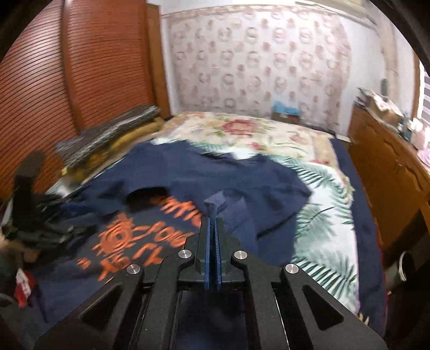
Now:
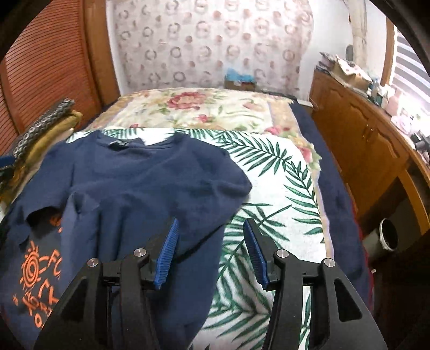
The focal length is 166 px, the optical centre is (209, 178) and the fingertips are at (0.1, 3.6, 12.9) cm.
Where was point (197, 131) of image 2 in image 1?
[272, 156]
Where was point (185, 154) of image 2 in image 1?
[268, 169]
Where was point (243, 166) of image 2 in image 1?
[304, 182]
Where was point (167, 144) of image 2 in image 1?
[252, 161]
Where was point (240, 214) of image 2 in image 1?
[304, 208]
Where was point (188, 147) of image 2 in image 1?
[270, 165]
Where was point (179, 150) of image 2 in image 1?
[263, 166]
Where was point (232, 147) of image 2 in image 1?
[297, 169]
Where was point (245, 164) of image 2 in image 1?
[305, 180]
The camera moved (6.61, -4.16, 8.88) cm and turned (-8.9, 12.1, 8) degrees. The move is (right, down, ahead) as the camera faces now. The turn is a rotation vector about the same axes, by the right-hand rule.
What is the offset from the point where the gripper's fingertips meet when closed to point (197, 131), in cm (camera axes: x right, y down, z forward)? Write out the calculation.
In image 1: (272, 156)
Lens distortion: too large to triangulate
Estimated depth ≈ 24.9 cm
Right of the camera ≈ -1.9 cm
Down from the camera ≈ -7.2 cm
From the fingertips = (right, down, depth) − fingertips = (-1.9, -7.2, 24.9) − (0.1, 3.6, 12.9) = (-2.0, -10.8, 12.0) cm
Between the fingers? no
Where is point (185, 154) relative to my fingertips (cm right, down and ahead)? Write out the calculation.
In image 1: (268, 169)
Lens distortion: too large to triangulate
Estimated depth ≈ 19.4 cm
Right of the camera = (x − centre x) × depth / focal length = (185 − 209) × 19.4 / 166 = -2.8 cm
Down from the camera = (y − centre y) × depth / focal length = (154 − 178) × 19.4 / 166 = -2.8 cm
From the fingertips = (right, down, depth) − fingertips = (-2.8, -2.8, 19.4) − (0.1, 3.6, 12.9) = (-2.9, -6.4, 6.5) cm
Between the fingers? no
